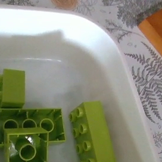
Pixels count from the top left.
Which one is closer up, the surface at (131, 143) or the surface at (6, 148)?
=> the surface at (6, 148)
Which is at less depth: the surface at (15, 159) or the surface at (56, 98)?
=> the surface at (15, 159)
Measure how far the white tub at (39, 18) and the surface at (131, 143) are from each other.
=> 13.6 centimeters
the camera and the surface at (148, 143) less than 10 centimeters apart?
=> no
